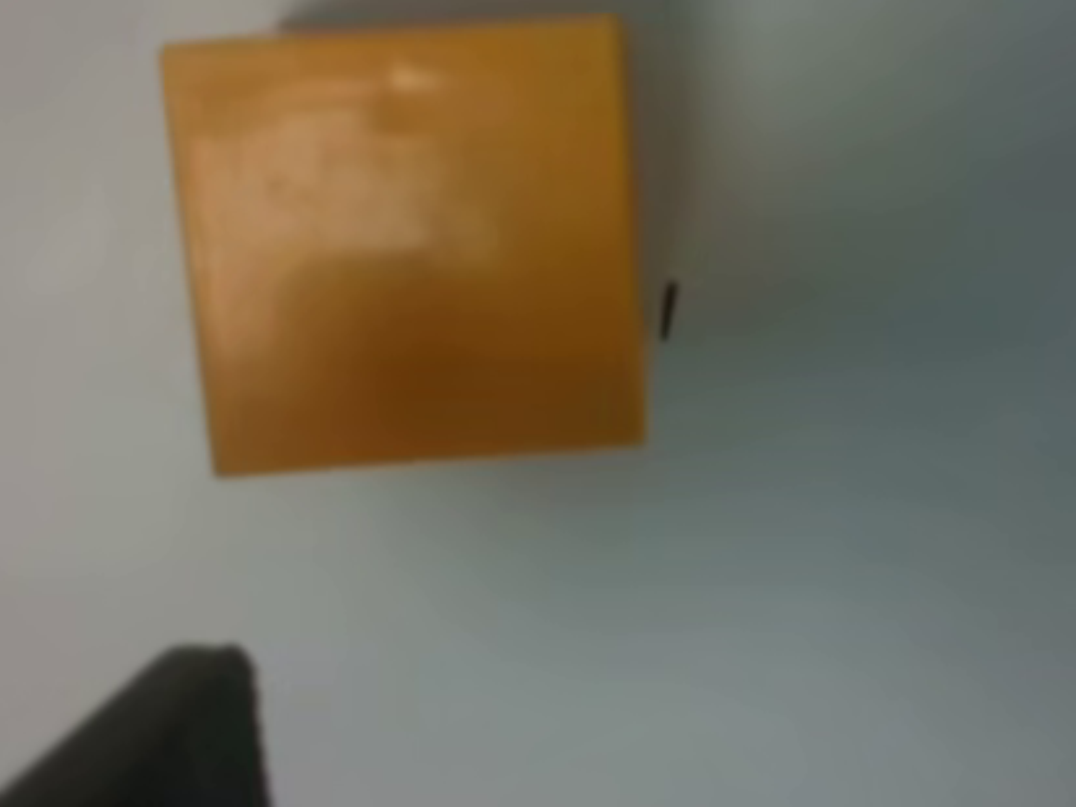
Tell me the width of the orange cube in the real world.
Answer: Somewhere near 41 millimeters.
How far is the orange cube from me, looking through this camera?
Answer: 145 millimeters or so.
